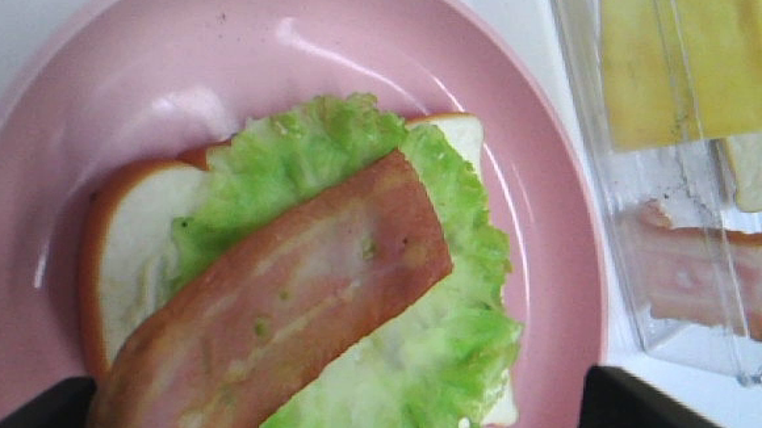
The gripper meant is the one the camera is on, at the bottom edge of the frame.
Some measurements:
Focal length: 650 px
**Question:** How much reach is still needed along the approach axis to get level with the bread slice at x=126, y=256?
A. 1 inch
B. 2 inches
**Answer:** B

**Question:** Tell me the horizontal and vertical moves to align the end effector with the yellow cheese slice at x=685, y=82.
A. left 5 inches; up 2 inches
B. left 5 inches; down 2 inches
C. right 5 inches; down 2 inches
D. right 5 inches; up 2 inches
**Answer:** D

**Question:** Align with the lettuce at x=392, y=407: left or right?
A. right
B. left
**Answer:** A

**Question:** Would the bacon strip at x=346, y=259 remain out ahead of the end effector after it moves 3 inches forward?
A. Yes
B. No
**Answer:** B

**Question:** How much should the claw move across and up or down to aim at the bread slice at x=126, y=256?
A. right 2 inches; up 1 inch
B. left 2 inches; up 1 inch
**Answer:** B

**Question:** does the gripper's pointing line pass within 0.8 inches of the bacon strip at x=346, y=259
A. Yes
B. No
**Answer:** A

